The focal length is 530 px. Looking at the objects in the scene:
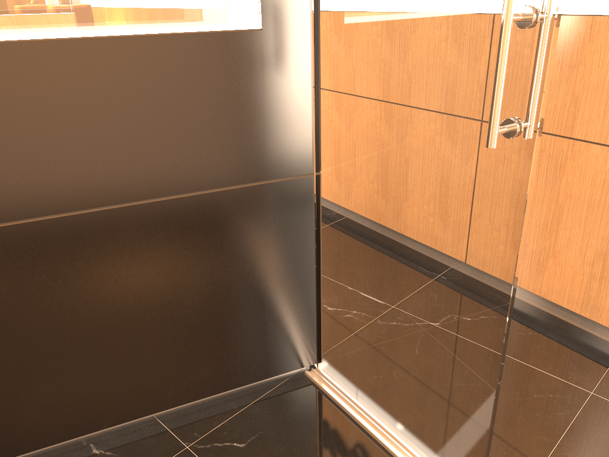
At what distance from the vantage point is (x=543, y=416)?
2.09 m

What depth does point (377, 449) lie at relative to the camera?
1959 mm

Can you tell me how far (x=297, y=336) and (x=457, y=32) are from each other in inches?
54.6

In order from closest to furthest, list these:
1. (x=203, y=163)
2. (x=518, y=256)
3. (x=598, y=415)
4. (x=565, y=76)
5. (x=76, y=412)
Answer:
(x=518, y=256) < (x=203, y=163) < (x=76, y=412) < (x=598, y=415) < (x=565, y=76)

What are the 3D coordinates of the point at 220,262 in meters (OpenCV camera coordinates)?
(-0.31, 0.13, 1.95)

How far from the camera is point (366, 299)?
6.24 feet

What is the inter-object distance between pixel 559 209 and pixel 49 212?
2.19 metres

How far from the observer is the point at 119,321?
187cm

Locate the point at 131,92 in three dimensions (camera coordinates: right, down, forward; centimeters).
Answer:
(-53, -42, 161)

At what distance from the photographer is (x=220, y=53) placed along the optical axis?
168 centimetres

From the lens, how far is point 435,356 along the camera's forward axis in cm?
167

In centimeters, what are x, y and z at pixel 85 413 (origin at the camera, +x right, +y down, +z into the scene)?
(-81, 68, 195)

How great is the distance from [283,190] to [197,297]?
51 centimetres

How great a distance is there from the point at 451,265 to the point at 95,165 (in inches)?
44.2

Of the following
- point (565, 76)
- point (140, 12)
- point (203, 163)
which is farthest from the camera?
point (565, 76)

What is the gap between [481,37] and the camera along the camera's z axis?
1.25 metres

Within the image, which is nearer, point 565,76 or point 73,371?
point 73,371

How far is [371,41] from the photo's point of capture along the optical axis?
155cm

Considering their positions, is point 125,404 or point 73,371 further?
point 125,404

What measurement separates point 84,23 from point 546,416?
2.15 metres

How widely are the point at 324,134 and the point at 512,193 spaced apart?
0.76 meters

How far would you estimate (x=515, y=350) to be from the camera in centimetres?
248
